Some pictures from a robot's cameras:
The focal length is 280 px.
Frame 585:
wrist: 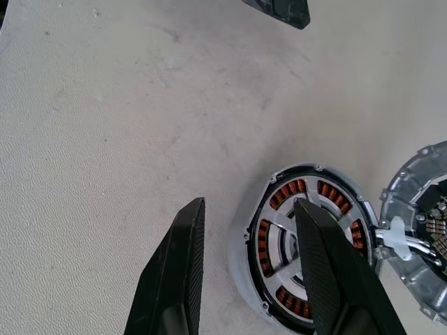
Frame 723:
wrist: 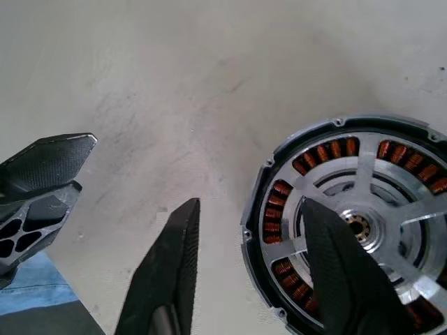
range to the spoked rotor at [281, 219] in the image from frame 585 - 15.0 centimetres.
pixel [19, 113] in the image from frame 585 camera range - 13.8 centimetres.
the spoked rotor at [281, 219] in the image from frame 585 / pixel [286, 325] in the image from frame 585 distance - 5.3 centimetres.
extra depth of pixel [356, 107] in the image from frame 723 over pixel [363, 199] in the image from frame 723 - 4.0 centimetres.
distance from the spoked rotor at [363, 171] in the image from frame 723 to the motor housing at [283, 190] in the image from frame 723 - 2.8 centimetres.
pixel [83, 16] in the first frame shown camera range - 16.6 centimetres.
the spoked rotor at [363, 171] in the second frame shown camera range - 9.7 centimetres.
